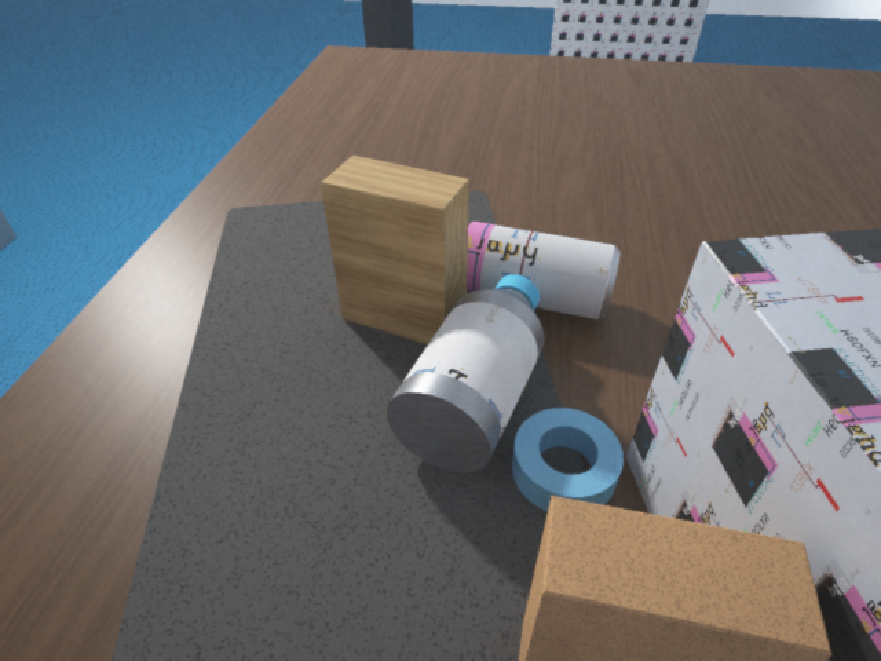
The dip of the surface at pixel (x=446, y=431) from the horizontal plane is 90 degrees.
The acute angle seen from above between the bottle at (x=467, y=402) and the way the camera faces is 25 degrees.
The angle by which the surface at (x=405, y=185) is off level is 0 degrees.
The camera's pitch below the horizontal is 43 degrees.
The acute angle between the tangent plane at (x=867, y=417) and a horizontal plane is 0 degrees.
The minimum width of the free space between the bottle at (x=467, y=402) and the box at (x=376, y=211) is 0.5 centimeters.
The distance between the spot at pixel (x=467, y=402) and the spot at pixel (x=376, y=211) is 13.1 centimeters.
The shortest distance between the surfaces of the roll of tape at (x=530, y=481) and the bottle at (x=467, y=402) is 0.7 centimeters.
